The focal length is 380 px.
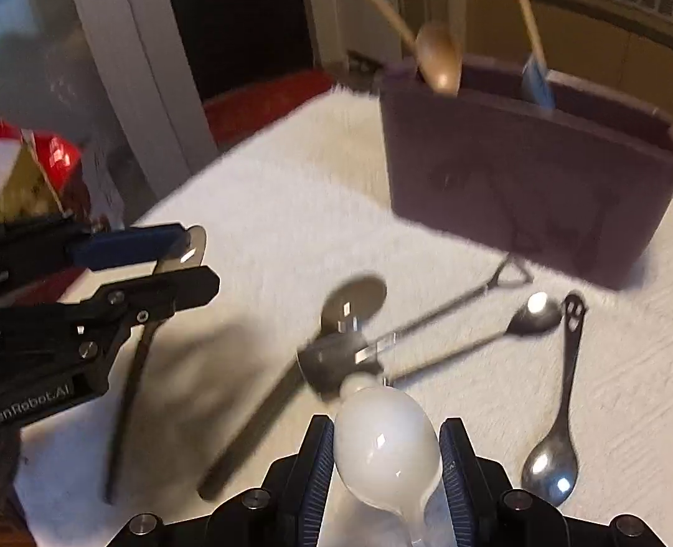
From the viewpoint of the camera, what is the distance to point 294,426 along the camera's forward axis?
192 millimetres

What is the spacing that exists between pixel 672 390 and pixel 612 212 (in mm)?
114

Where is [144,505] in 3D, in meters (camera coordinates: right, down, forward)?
(-0.115, 0.125, 0.170)

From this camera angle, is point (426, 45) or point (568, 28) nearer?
point (426, 45)

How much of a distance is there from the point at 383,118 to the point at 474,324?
14.3cm

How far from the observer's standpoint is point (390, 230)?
0.922ft

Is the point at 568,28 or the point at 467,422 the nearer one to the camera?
the point at 467,422

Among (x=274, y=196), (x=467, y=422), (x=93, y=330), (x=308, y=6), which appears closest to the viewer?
(x=93, y=330)

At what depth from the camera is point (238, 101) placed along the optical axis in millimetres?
2041

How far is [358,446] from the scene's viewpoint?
120mm

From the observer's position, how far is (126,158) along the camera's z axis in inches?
42.57

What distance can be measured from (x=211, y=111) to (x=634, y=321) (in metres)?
2.282

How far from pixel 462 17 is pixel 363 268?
0.993 metres

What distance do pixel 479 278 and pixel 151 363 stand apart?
22.8 cm

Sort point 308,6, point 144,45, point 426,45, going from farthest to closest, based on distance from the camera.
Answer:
point 308,6 > point 144,45 > point 426,45

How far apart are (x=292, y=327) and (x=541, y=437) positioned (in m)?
0.159

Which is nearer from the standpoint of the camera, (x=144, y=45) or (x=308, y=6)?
(x=144, y=45)

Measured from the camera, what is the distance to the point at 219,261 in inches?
11.51

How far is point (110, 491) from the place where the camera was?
0.177 metres

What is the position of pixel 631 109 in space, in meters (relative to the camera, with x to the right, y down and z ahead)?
(0.191, -0.121, 0.185)

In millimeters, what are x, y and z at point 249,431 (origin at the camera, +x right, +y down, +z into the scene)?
(-49, 84, 193)

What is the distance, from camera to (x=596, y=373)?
0.176m

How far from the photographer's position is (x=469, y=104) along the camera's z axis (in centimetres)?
18.9
